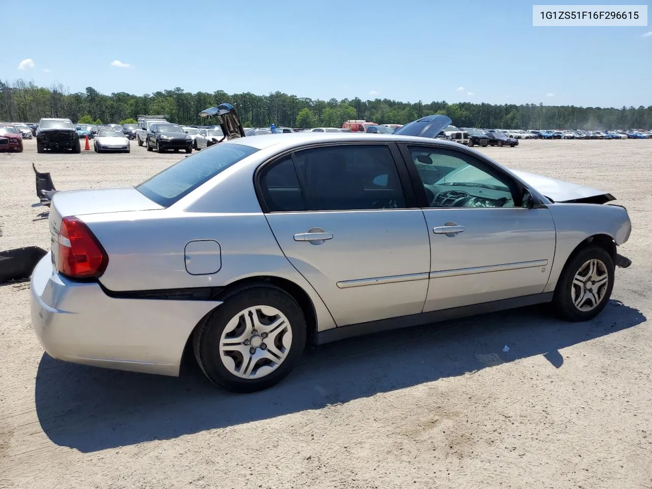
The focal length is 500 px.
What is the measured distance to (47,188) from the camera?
9.30m

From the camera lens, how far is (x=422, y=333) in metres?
4.22

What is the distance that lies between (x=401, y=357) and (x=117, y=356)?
199 cm

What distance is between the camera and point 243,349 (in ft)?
10.3

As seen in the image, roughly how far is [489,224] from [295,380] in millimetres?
1866

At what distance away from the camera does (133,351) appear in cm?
291

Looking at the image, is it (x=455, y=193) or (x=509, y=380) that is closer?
(x=509, y=380)

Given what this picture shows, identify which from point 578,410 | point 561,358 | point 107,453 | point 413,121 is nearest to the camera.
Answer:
point 107,453

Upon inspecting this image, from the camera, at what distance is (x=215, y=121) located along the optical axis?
3098 inches

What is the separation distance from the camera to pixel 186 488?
2410 millimetres

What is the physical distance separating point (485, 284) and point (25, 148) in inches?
1309

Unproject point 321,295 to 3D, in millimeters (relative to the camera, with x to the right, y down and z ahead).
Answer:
(-28, 333, 3295)

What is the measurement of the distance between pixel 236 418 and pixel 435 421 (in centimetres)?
119

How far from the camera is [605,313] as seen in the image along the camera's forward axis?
477 cm

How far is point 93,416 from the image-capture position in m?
2.98

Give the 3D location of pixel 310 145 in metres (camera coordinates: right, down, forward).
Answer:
(-0.10, -0.68, 3.47)

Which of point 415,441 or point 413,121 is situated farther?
point 413,121

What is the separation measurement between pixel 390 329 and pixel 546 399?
117 centimetres

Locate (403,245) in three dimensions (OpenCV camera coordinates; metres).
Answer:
(0.54, 0.01, 3.49)

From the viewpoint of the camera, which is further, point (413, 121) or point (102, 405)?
point (413, 121)

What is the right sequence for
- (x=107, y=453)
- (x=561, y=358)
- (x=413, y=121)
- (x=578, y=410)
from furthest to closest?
(x=413, y=121) > (x=561, y=358) > (x=578, y=410) > (x=107, y=453)

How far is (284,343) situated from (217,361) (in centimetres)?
45

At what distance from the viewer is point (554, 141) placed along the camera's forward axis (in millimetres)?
67250
